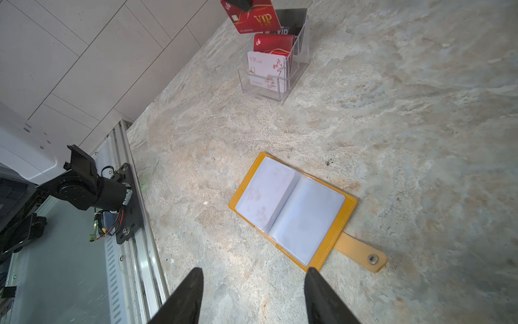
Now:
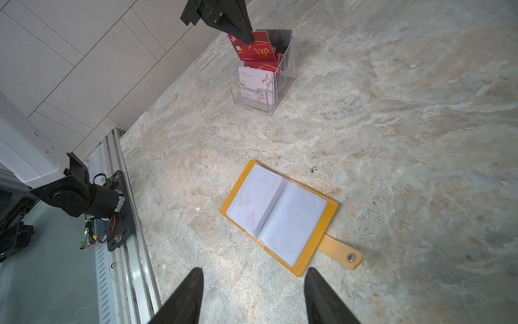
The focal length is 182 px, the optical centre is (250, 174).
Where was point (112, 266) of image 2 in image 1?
[121, 259]
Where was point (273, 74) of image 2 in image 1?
[285, 58]
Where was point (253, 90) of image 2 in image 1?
[263, 77]
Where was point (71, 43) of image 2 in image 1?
[74, 32]
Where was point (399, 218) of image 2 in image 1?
[428, 216]
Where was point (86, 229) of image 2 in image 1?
[95, 222]
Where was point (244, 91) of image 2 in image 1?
[254, 78]
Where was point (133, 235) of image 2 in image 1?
[141, 228]
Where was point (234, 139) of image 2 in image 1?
[243, 130]
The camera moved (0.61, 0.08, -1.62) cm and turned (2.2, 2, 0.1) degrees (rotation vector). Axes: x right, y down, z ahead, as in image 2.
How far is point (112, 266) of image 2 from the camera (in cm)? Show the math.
In image 1: (121, 259)
Lens distortion: small, but non-square pixels can throw off triangulation
Estimated depth ≈ 36.9 cm
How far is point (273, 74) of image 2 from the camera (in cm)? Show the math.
In image 1: (285, 58)
Lens distortion: small, but non-square pixels can throw off triangulation
Estimated depth ≈ 32.2 cm
